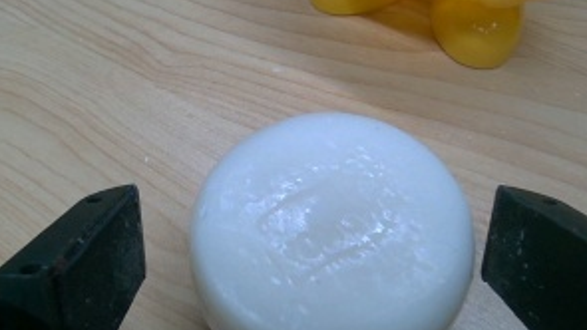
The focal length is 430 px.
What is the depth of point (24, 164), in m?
0.149
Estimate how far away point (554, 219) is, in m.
0.077
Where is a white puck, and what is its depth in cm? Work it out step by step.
Position in the image: (331, 247)
Edges: (192, 253), (472, 253)
Size in the image = 472 - 192 = 280 px
Real size ≈ 6.0 cm
Depth = focal length * real size / size in the image = 430 * 6.0 / 280 = 9.2 cm
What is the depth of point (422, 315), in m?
0.086
